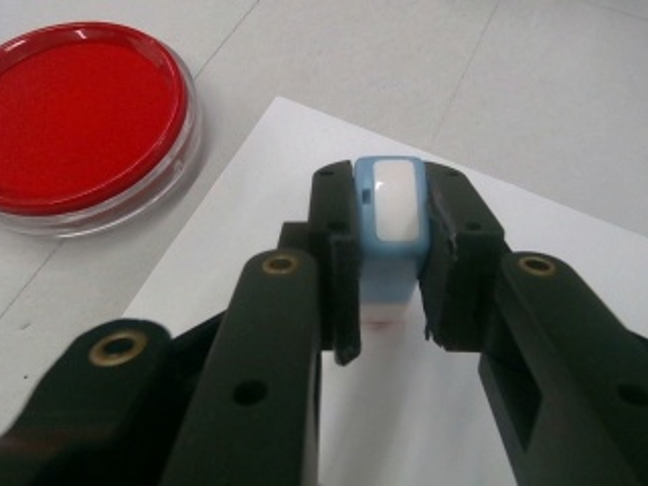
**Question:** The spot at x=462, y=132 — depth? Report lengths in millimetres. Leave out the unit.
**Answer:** 151

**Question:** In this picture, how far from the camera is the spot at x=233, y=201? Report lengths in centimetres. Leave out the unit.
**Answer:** 14.4

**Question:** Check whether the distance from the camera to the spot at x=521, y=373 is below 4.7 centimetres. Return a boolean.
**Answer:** False

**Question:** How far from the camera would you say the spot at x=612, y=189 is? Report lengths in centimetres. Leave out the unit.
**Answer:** 13.9

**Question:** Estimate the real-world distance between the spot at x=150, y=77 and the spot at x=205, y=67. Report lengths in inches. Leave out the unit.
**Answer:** 1.0

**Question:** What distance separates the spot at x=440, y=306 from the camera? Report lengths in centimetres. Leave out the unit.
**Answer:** 8.9

